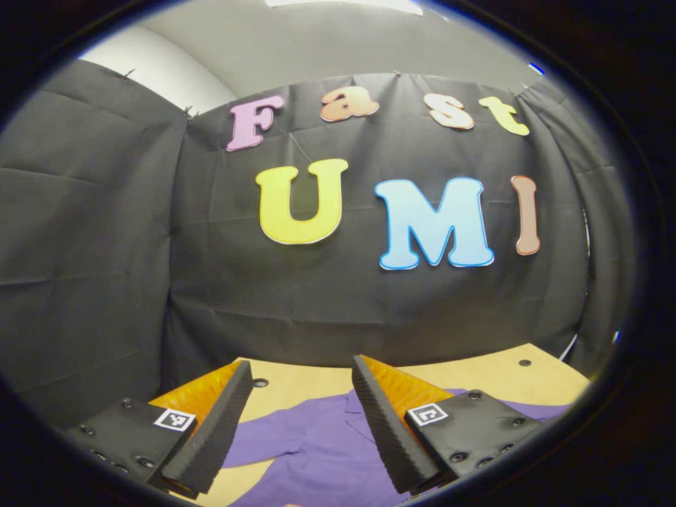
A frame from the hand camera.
Operator: Estimate the distance between the camera and the spot at [171, 158]. [mm]
Robot: Approximately 995 millimetres
Operator: Estimate the distance between the camera and the spot at [119, 282]. [mm]
Robot: Approximately 622 millimetres
Operator: Estimate the distance between the camera and the spot at [250, 350]. [mm]
Robot: Approximately 799 millimetres
